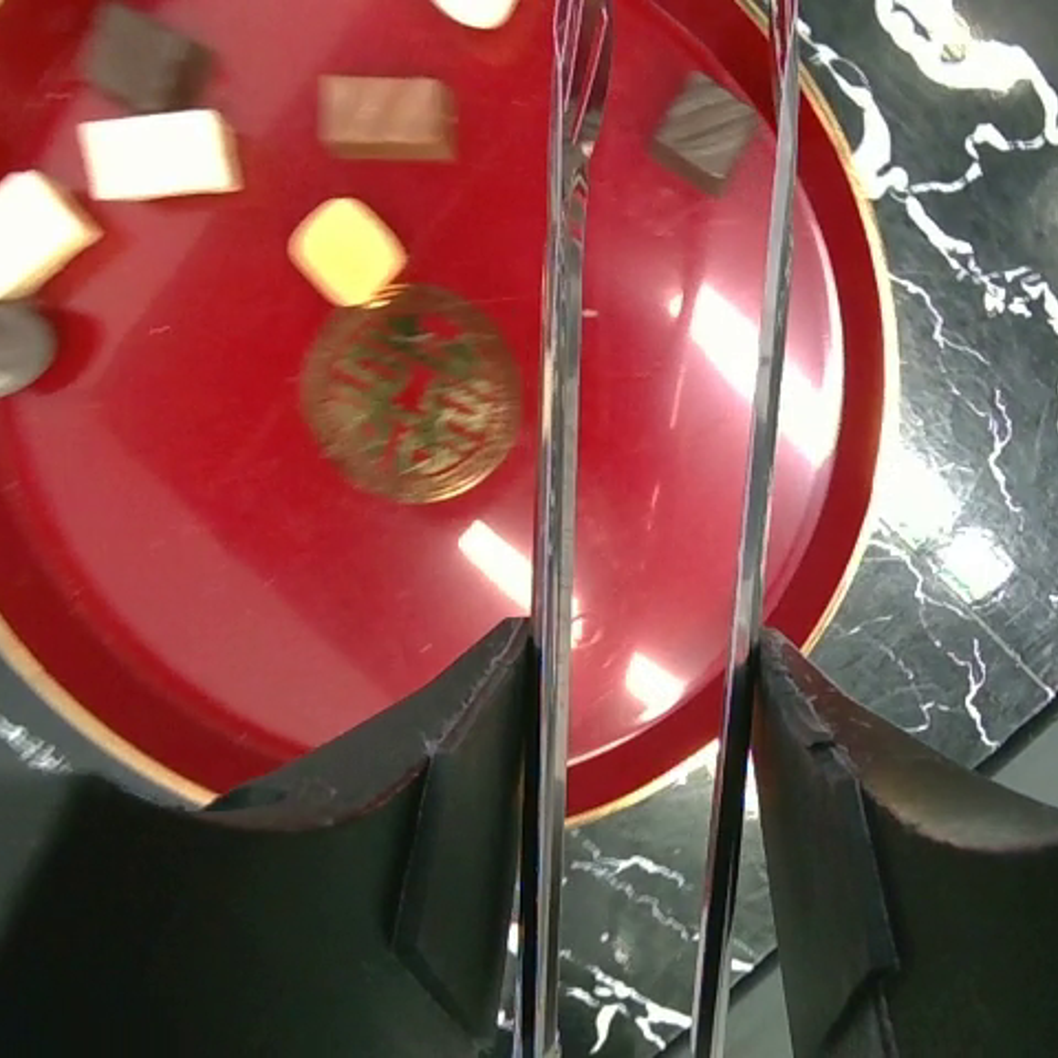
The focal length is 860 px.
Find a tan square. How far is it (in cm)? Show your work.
Pixel: (347, 250)
Opposite edges: (312, 213), (381, 290)
Span in the image = √((381 - 312)² + (290 - 213)²) = 103 px
True span ≈ 2.9 cm
Distance = focal length · true span / span in the image = 860 · 2.9 / 103 = 24.2 cm
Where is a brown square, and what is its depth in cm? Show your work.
Pixel: (384, 115)
Opposite edges: (318, 117), (452, 117)
Span in the image = 452 - 318 = 134 px
True span ≈ 3.8 cm
Distance = focal length · true span / span in the image = 860 · 3.8 / 134 = 24.4 cm
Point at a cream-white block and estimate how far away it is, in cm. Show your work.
Pixel: (159, 155)
Opposite edges: (85, 166), (234, 148)
Span in the image = √((234 - 85)² + (166 - 148)²) = 150 px
True span ≈ 4.3 cm
Distance = focal length · true span / span in the image = 860 · 4.3 / 150 = 24.7 cm
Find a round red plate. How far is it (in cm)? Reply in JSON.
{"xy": [278, 596], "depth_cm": 29.4}
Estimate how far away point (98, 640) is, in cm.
29.2
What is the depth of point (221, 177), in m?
0.251
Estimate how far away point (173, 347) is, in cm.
27.5
